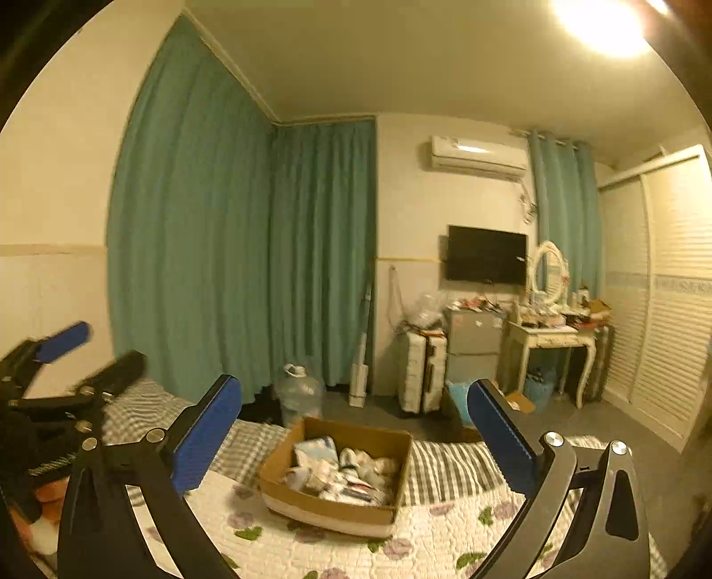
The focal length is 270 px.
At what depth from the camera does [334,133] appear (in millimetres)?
2120

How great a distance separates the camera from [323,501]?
301mm

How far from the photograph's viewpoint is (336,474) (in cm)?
37.9

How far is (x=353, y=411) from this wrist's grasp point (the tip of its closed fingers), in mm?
1982

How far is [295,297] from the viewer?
88.65 inches

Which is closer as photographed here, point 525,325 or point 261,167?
point 525,325

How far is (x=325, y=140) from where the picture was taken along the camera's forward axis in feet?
6.97

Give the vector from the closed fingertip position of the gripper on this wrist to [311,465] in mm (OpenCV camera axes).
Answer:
(-81, 261, 294)

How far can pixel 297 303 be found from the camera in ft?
7.37

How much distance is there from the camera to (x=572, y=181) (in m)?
1.76

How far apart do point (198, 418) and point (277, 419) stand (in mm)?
1851

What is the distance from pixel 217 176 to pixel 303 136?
112.1 cm

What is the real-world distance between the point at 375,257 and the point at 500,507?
1952 millimetres

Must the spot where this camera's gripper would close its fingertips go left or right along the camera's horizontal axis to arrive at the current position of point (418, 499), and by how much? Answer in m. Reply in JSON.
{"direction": "right", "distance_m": 0.113}

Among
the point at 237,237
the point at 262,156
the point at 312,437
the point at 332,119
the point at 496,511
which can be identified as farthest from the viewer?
the point at 332,119

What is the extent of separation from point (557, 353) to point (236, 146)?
2.97 metres

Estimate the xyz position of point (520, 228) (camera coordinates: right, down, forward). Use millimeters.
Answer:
(1392, -600, 1960)

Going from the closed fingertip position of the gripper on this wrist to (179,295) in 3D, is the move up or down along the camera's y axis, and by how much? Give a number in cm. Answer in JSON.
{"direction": "up", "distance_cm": 5.8}

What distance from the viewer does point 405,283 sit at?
2.12 meters

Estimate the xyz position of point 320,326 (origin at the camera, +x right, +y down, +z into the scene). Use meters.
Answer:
(-0.294, 0.225, 2.260)

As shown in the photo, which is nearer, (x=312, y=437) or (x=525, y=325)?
(x=312, y=437)

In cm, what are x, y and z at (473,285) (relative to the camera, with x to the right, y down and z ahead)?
(93.1, -10.9, 202.9)

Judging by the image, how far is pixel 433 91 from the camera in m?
1.61

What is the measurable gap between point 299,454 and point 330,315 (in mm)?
1778

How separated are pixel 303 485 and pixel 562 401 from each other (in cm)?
235.2

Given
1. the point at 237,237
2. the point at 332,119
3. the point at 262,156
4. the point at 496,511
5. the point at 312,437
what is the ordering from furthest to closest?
the point at 332,119, the point at 262,156, the point at 237,237, the point at 312,437, the point at 496,511
